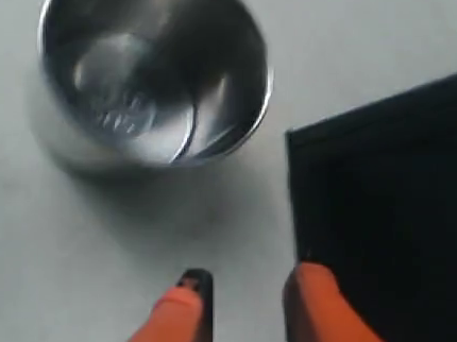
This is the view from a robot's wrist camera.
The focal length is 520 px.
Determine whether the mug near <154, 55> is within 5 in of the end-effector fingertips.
no
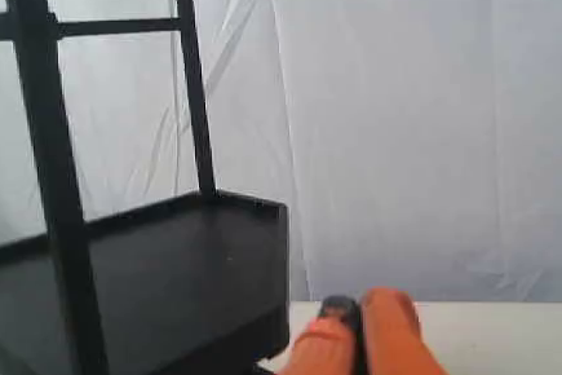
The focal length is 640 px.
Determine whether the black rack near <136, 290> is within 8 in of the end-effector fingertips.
no
